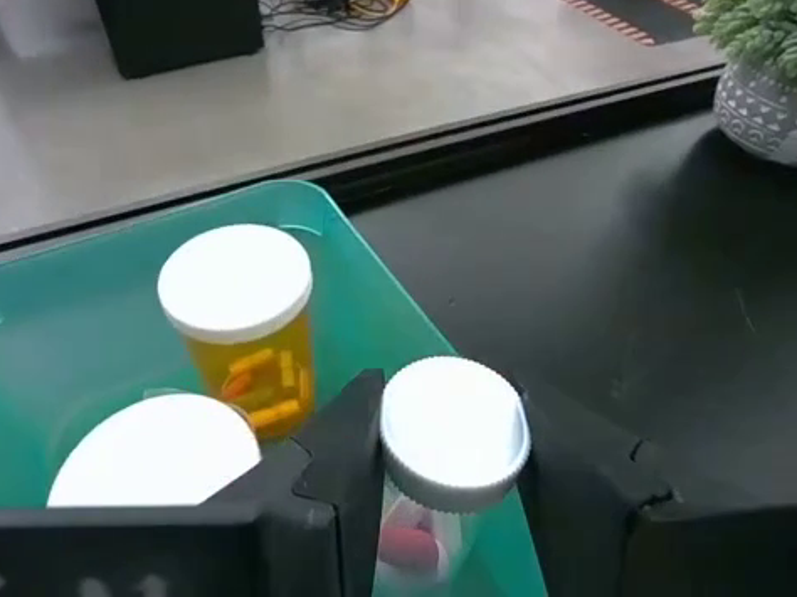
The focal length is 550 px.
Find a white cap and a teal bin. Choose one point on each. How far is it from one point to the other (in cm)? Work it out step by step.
White cap: at (236, 274), depth ≈ 16.2 cm
Teal bin: at (46, 343), depth ≈ 18.5 cm
Difference across the image ≈ 7.6 cm
Depth difference = 18.5 - 16.2 = 2.3 cm
Distance = sqrt(difference across the image^2 + depth difference^2) = sqrt(7.6^2 + 2.3^2) = 7.9 cm
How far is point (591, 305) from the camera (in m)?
0.25
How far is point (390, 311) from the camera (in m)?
0.17
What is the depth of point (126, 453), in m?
0.12
